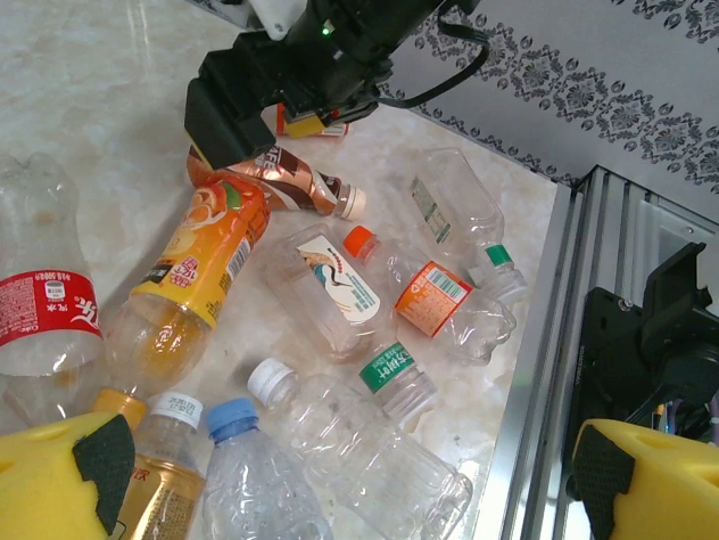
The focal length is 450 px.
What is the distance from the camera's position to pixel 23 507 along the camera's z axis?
6.3 cm

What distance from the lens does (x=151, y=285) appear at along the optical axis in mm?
298

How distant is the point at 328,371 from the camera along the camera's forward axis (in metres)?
0.355

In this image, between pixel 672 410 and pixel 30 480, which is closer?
pixel 30 480

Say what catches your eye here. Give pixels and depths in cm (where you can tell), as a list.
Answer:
- red-labelled bottle (39, 318): 26.5 cm
- clear white-capped bottle (369, 455)
- blue-capped bottle (261, 489): 26.9 cm

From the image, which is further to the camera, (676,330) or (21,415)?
(676,330)

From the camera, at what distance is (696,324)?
29.4cm

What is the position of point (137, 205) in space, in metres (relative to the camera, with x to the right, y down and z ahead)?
(-0.199, -0.058, 0.396)

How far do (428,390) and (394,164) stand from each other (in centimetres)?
27.8

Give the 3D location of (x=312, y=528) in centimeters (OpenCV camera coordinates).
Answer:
(-2.9, 15.8, 27.0)

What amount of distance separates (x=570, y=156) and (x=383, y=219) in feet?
1.034

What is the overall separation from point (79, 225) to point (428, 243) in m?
0.318

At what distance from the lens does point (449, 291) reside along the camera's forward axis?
35.3 centimetres

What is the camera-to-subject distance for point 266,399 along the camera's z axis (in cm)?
30.9

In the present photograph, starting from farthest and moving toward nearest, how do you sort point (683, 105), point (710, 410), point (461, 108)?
point (461, 108), point (683, 105), point (710, 410)

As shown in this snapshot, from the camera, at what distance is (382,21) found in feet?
0.809

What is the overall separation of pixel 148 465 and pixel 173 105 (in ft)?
1.245

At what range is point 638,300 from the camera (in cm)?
48.4
